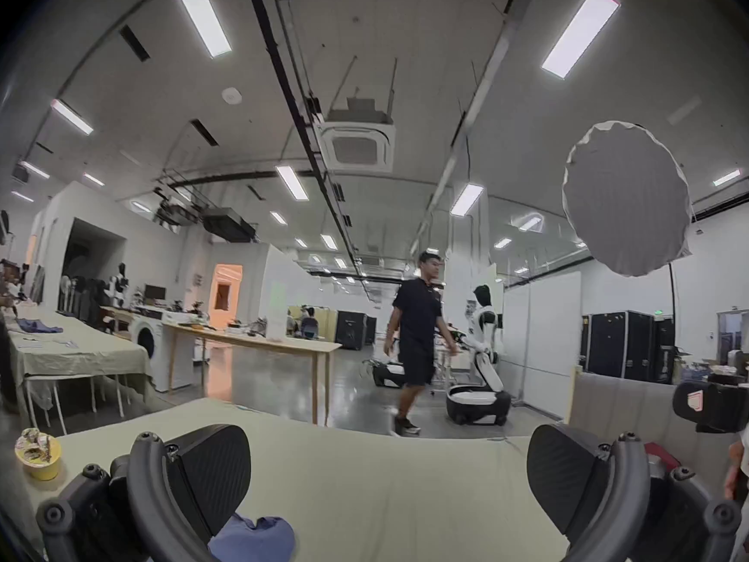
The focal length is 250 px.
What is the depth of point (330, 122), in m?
2.439
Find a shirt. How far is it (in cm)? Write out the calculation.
Position in the image: (417, 300)
Opposite edges: (413, 340), (421, 278)
Size in the image = √((421 − 413)² + (340 − 278)²) = 63 px
Real size ≈ 57.4 cm
Depth = focal length × real size / size in the image = 250 × 57.4 / 63 = 227.8 cm
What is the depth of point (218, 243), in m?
6.561
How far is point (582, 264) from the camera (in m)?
6.615
